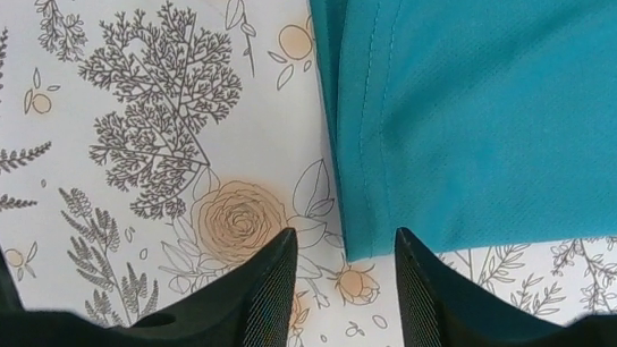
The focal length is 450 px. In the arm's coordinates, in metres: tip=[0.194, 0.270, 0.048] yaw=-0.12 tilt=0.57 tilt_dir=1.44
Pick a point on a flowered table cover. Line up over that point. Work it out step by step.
Flowered table cover: at (158, 140)
Where the gripper would land: (345, 204)
Gap right in the image ≈ -0.074 m
Gap up in the image ≈ 0.026 m
Image right, in the arm's axes = (cos(yaw), sin(yaw)) = (cos(-0.12), sin(-0.12)) = (0.993, -0.120)
Image up, in the arm's axes = (-sin(yaw), cos(yaw)) = (0.120, 0.993)
Move = gap right * image right + gap up * image up = -0.074 * (0.993, -0.120) + 0.026 * (0.120, 0.993) = (-0.070, 0.035) m
Target = tip + move = (0.194, 0.270) + (-0.070, 0.035) = (0.124, 0.305) m
Distance to move = sqrt((-0.070)^2 + 0.035^2) = 0.078 m
Lined up already (within 0.02 m)? 0.078 >= 0.02, so no
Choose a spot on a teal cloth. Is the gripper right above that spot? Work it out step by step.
Teal cloth: at (515, 60)
Where the gripper would land: (345, 204)
Gap right in the image ≈ 0.062 m
Gap up in the image ≈ 0.056 m
Image right, in the arm's axes = (cos(yaw), sin(yaw)) = (cos(-0.12), sin(-0.12)) = (0.993, -0.120)
Image up, in the arm's axes = (-sin(yaw), cos(yaw)) = (0.120, 0.993)
Move = gap right * image right + gap up * image up = 0.062 * (0.993, -0.120) + 0.056 * (0.120, 0.993) = (0.068, 0.048) m
Target = tip + move = (0.194, 0.270) + (0.068, 0.048) = (0.262, 0.318) m
Distance to move = sqrt(0.068^2 + 0.048^2) = 0.083 m
Lined up (within 0.02 m)? 0.083 >= 0.02, so no
